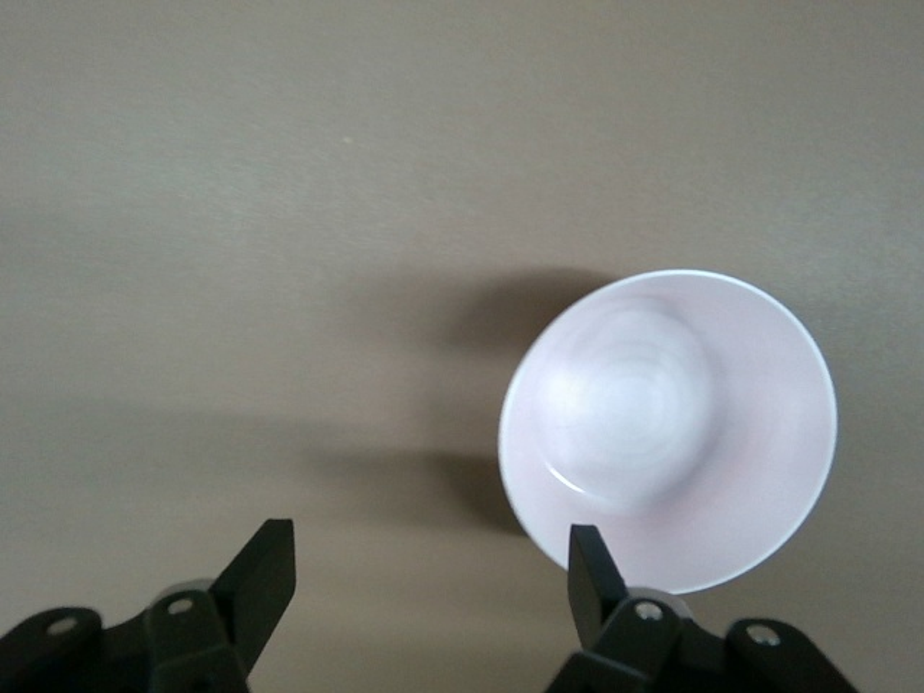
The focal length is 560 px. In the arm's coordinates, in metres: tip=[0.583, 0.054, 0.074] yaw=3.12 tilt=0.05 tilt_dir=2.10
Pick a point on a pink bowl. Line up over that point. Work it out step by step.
Pink bowl: pixel (669, 429)
Where the gripper would land: (438, 476)
Error right in the picture ≈ 0.098 m
Error up in the picture ≈ 0.019 m
Picture right, in the arm's axes = (cos(yaw), sin(yaw)) = (cos(3.12), sin(3.12)) = (-1.000, 0.022)
Picture up, in the arm's axes = (-sin(yaw), cos(yaw)) = (-0.022, -1.000)
Move = error right × picture right + error up × picture up = 0.098 × (-1.000, 0.022) + 0.019 × (-0.022, -1.000) = (-0.098, -0.017) m
Goal = tip + move = (0.583, 0.054) + (-0.098, -0.017) = (0.485, 0.037) m
Length of the move = √((-0.098)² + (-0.017)²) = 0.099 m
Already lined up (within 0.02 m)? 0.099 ≥ 0.02, so no
